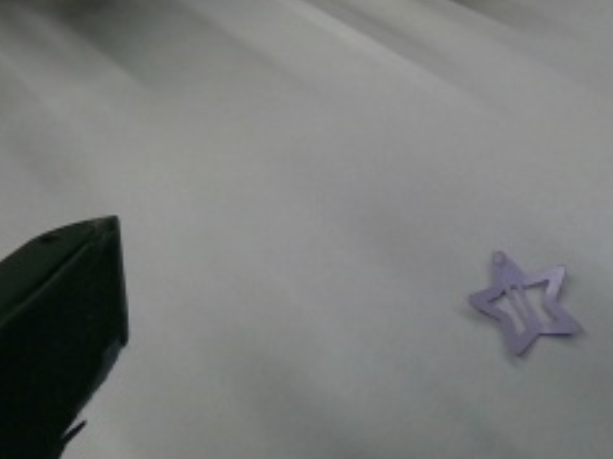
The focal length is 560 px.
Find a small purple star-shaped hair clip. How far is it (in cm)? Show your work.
Location: (511, 280)
Edges: (506, 256), (537, 338)
Apparent span = sqrt((537 - 506)^2 + (338 - 256)^2) = 88 px
Physical span ≈ 2.4 cm
Distance from the camera = focal length * physical span / apparent span = 560 * 2.4 / 88 = 15.3 cm
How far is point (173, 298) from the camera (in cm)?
16.3
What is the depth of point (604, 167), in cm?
17.7
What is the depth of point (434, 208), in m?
0.174
